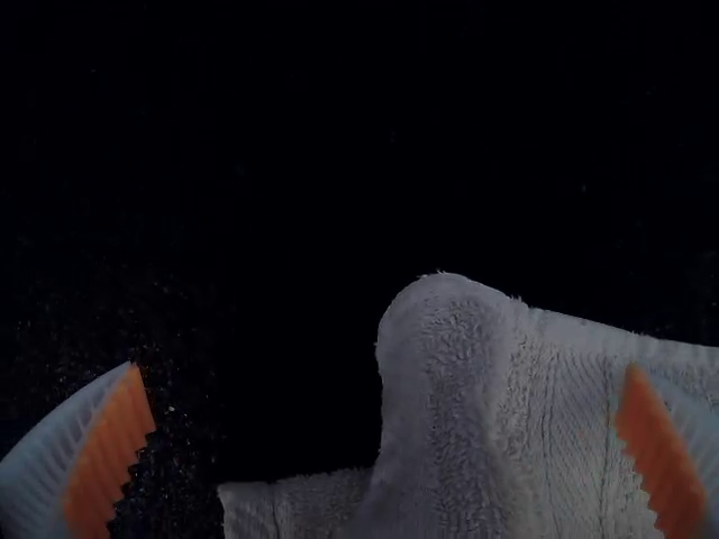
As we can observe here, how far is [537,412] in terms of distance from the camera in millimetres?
154

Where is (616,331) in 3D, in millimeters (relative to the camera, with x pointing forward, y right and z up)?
(164, 63, -14)

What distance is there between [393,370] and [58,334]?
96 millimetres

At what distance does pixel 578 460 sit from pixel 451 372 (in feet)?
0.159

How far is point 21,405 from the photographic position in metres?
0.149

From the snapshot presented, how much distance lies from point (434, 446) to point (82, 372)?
0.099 meters

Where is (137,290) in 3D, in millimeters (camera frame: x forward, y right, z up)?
(155, -69, -3)

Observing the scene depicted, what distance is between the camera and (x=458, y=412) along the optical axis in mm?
134

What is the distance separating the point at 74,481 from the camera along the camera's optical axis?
0.275ft

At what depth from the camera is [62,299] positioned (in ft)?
0.499

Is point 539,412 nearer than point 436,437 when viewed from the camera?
No

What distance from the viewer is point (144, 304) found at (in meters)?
0.155

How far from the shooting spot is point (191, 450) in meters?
0.155

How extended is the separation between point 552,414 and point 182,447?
0.327ft

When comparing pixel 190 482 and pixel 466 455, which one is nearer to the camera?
pixel 466 455

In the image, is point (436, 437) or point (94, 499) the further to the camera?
point (436, 437)

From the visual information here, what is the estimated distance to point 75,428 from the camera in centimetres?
9.3

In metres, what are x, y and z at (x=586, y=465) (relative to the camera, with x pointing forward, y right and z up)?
(0.153, 0.053, -0.050)

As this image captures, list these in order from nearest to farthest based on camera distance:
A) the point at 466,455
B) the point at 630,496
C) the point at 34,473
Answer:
the point at 34,473, the point at 466,455, the point at 630,496

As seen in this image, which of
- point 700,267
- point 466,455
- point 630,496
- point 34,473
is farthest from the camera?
point 700,267

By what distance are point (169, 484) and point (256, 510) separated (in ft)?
0.106

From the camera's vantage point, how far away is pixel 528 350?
6.16 inches

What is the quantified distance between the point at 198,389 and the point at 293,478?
3.5 centimetres
